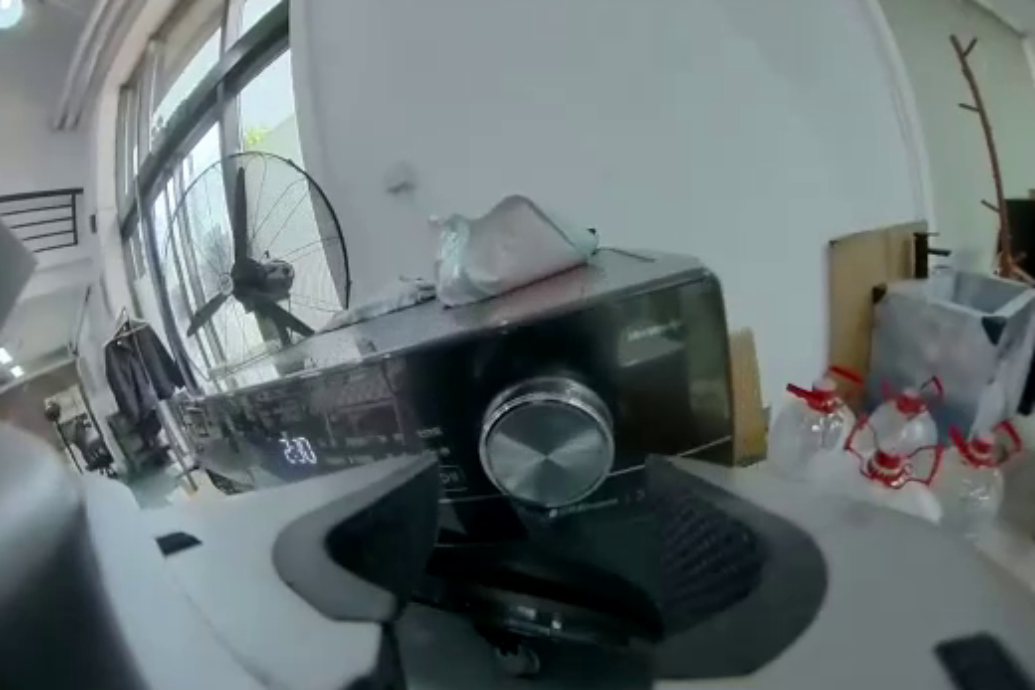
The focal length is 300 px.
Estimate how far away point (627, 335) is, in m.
0.152
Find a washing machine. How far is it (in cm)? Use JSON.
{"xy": [663, 339], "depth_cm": 15.2}
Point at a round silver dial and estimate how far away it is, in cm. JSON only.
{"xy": [546, 440], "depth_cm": 14.6}
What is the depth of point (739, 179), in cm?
87.2
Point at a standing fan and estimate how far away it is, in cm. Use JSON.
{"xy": [265, 287], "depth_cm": 80.1}
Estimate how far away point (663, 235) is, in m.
0.957
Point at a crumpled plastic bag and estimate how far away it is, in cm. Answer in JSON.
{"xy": [508, 247], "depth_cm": 27.8}
